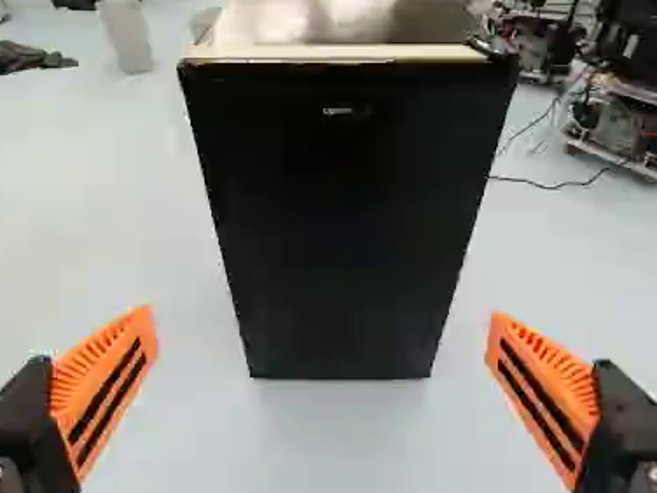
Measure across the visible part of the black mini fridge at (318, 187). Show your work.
True span ≈ 45.2 cm
Edges: (207, 187), (484, 187)
Span in the image = 484 - 207 = 277 px
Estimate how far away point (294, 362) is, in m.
1.01
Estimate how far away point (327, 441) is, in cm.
94.6
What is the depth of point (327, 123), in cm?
60.5
